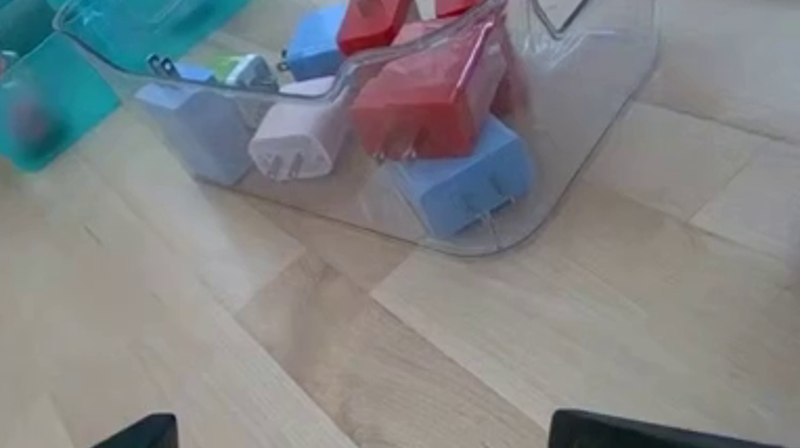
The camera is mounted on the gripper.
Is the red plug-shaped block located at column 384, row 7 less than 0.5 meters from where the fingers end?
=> yes
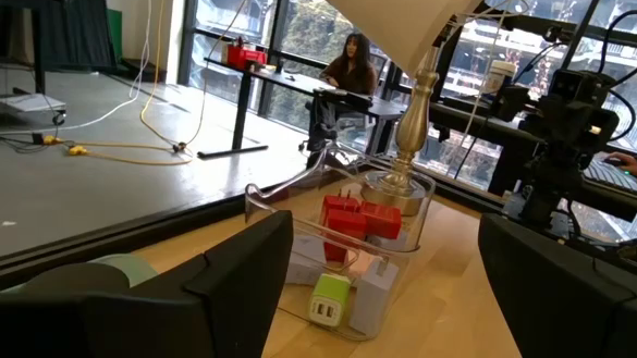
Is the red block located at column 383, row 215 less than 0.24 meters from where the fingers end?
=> no
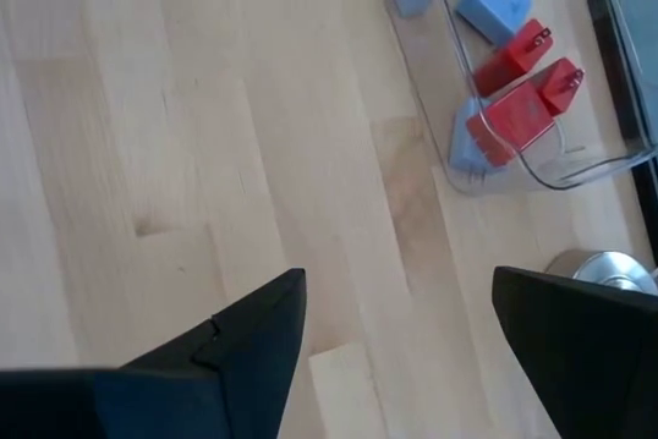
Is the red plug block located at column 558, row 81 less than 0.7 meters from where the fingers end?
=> yes
